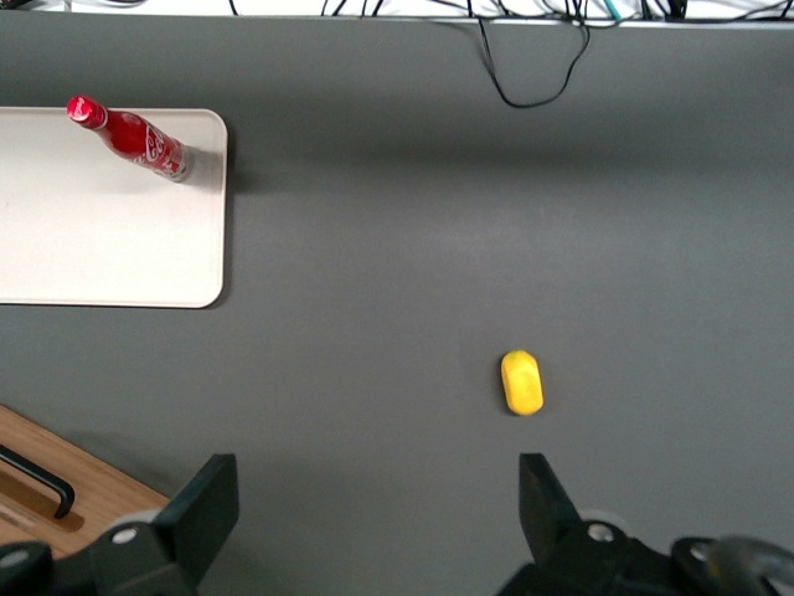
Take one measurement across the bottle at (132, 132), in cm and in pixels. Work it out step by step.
Real size ≈ 4.9 cm
Edges: (119, 155), (141, 118)
Size in pixels = √((141 − 119)² + (155 − 118)²) = 43 px
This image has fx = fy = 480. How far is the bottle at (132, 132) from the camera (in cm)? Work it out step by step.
Depth = focal length × real size ÷ size in pixels = 480 × 4.9 ÷ 43 = 54.7 cm
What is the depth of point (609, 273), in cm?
63.8
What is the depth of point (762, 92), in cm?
63.9
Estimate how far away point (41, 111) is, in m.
0.656
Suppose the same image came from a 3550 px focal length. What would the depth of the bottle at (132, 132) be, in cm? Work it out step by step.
Depth = focal length × real size ÷ size in pixels = 3550 × 4.9 ÷ 43 = 404.5 cm
